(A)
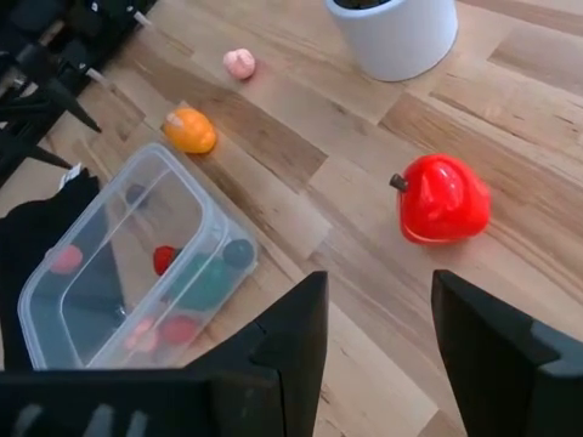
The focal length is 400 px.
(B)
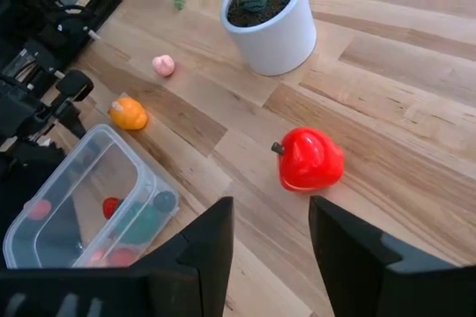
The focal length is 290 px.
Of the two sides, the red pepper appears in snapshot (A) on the right.
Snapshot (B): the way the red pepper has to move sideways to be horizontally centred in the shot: left.
